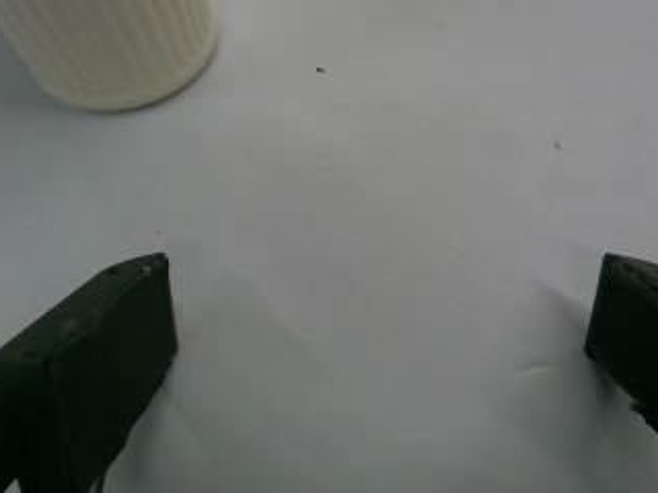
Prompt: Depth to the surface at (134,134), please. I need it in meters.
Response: 0.126 meters

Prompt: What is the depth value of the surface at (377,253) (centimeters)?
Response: 10.7 centimeters

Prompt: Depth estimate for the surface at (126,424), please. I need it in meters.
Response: 0.071 meters

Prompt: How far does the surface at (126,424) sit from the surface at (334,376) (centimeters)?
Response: 4.1 centimeters

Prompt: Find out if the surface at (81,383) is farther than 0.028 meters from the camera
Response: yes

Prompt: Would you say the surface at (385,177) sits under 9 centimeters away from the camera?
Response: no

